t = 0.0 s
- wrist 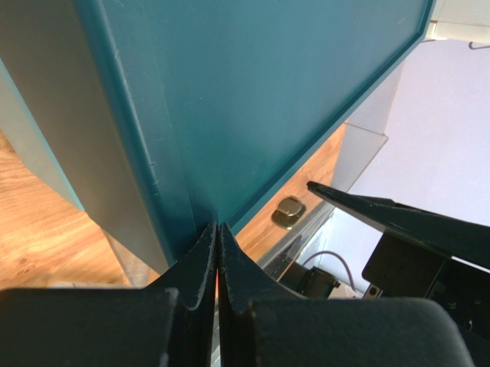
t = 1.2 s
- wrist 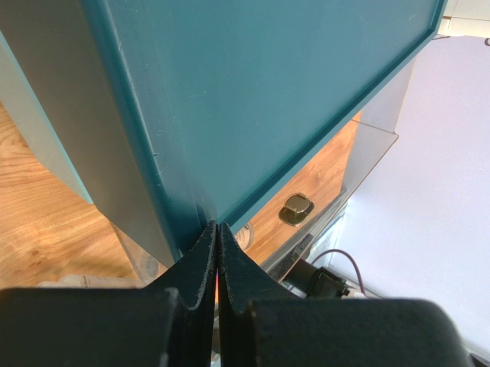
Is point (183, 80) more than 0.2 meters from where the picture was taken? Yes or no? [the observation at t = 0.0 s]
No.
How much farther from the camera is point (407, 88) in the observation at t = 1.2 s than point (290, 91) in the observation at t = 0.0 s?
0.569 meters.
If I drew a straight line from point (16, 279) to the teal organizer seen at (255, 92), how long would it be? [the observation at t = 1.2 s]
About 0.249 meters.
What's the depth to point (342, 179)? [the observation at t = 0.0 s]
About 0.862 meters.
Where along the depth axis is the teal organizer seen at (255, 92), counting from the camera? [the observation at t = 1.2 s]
About 0.137 meters.
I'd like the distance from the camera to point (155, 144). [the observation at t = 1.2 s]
About 0.103 meters.
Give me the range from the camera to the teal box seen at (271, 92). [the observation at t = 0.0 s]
About 0.147 meters.
